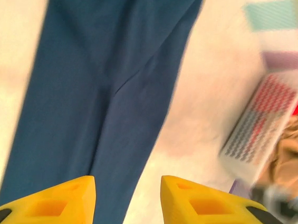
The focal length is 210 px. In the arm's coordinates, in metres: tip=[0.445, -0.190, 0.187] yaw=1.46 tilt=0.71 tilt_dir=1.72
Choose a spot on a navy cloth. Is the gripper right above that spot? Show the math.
Navy cloth: at (113, 86)
Spot straight below the gripper: (26, 109)
Gap right in the picture ≈ 0.109 m
Gap up in the picture ≈ 0.010 m
Picture right, in the arm's axes = (cos(yaw), sin(yaw)) = (cos(1.46), sin(1.46)) = (0.111, 0.994)
Picture up, in the arm's axes = (-sin(yaw), cos(yaw)) = (-0.994, 0.111)
Move = gap right × picture right + gap up × picture up = 0.109 × (0.111, 0.994) + 0.010 × (-0.994, 0.111) = (0.002, 0.109) m
Target = tip + move = (0.445, -0.190) + (0.002, 0.109) = (0.447, -0.081) m
Length of the move = √(0.002² + 0.109²) = 0.109 m
Lined up (within 0.02 m)? 0.109 ≥ 0.02, so no
